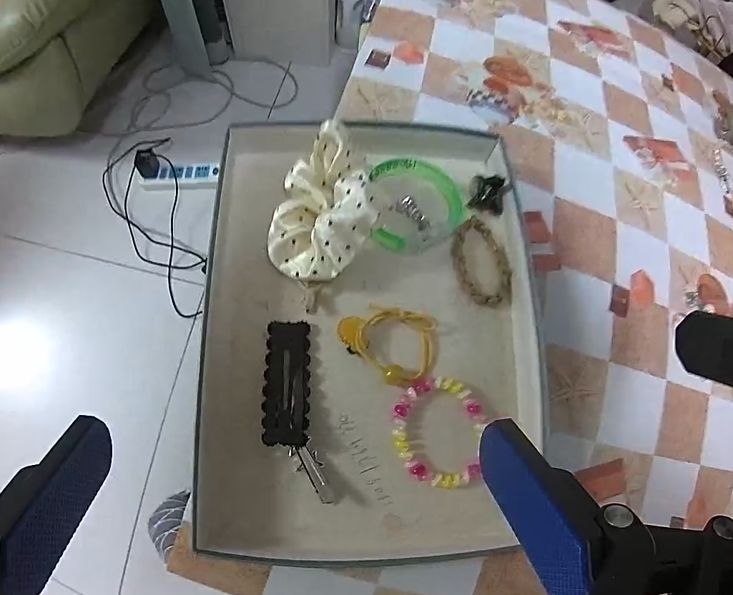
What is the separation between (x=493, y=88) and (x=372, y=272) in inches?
9.13

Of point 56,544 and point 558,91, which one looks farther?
point 558,91

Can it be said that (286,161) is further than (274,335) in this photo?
Yes

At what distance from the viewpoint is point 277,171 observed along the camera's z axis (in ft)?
1.05

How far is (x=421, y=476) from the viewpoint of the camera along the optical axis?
0.844 ft

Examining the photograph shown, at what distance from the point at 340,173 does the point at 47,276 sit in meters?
0.91

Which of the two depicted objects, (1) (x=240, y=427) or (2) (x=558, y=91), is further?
(2) (x=558, y=91)

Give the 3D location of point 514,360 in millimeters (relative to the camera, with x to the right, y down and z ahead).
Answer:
(104, 43, 294)

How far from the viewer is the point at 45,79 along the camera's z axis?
627 mm

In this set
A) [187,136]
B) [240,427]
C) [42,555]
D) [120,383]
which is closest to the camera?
[42,555]

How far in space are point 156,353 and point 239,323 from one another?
63.8 cm

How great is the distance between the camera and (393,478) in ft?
0.85

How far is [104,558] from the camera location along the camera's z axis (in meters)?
0.66

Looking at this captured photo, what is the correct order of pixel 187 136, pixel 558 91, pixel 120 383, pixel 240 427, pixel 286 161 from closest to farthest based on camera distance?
pixel 240 427 < pixel 286 161 < pixel 558 91 < pixel 120 383 < pixel 187 136

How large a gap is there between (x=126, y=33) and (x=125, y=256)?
0.57 meters

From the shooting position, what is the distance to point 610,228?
1.125 feet

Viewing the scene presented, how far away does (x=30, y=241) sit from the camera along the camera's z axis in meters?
0.85

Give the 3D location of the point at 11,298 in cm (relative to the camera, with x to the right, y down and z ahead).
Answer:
(-84.0, 0.6, 80.5)

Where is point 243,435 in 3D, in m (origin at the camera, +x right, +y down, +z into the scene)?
(-0.075, 0.087, 0.257)

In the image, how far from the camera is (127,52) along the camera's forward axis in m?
1.05

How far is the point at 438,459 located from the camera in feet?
0.87

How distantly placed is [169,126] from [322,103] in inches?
15.67

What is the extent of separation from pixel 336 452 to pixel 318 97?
1000 millimetres
